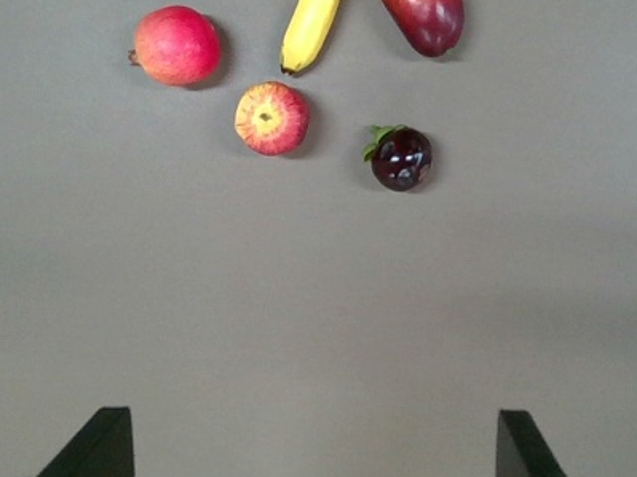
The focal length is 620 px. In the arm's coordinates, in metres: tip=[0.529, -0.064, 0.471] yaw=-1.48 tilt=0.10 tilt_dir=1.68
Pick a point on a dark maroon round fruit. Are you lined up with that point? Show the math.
Dark maroon round fruit: at (399, 158)
Spot straight below the gripper: (388, 226)
Gap right in the image ≈ 0.013 m
Gap up in the image ≈ 0.070 m
Image right, in the arm's axes = (cos(yaw), sin(yaw)) = (cos(-1.48), sin(-1.48)) = (0.091, -0.996)
Image up, in the arm's axes = (-sin(yaw), cos(yaw)) = (0.996, 0.091)
Move = gap right × image right + gap up × image up = 0.013 × (0.091, -0.996) + 0.070 × (0.996, 0.091) = (0.071, -0.007) m
Goal = tip + move = (0.529, -0.064) + (0.071, -0.007) = (0.600, -0.071) m
Distance to move = √(0.071² + (-0.007)²) = 0.071 m
Lined up (within 0.02 m)? 0.071 ≥ 0.02, so no
